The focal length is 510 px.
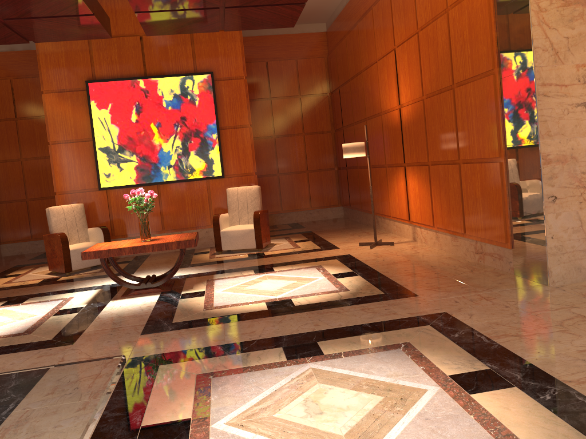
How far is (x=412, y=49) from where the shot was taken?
632 cm

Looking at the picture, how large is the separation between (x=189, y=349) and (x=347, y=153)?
12.8 ft

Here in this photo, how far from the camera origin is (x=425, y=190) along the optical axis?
6.38 m

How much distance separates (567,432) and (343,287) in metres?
2.84

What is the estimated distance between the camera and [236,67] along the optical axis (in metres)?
8.36

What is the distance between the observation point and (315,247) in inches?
291

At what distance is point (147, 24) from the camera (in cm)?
677

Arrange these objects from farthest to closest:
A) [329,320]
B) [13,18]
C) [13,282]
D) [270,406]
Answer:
[13,282]
[13,18]
[329,320]
[270,406]

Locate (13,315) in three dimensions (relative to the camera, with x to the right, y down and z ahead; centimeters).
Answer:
(-277, 116, 502)

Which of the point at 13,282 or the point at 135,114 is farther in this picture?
the point at 135,114

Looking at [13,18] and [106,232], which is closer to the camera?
[13,18]

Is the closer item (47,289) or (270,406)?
(270,406)

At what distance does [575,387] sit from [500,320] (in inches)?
41.6

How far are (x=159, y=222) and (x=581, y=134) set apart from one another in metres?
6.21

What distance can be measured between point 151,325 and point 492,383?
8.96 ft

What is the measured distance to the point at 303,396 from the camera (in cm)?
262

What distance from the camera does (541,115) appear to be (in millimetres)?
4095

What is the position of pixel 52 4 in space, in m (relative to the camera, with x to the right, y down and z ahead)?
(-2.71, -2.20, 5.73)

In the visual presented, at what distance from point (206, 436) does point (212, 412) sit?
236mm

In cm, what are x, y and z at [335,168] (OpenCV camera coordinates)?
(92, -66, 1094)

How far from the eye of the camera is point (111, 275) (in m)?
5.39

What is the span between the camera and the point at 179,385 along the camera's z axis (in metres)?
2.92

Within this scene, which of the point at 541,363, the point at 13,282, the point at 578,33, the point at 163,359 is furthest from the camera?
the point at 13,282
